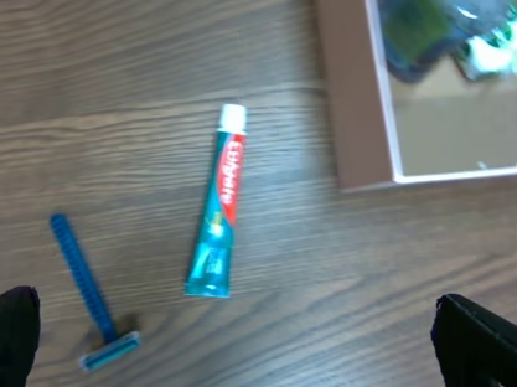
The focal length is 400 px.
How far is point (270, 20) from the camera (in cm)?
33.9
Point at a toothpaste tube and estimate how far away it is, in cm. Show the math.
Pixel: (208, 275)
Endpoints: (206, 295), (227, 104)
Size in the image = sqrt((227 - 206)**2 + (295 - 104)**2) = 192 px
Actual size ~ 14.4 cm
Depth = focal length * actual size / size in the image = 400 * 14.4 / 192 = 30.0 cm
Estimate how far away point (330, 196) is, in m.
0.32
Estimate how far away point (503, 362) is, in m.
0.07
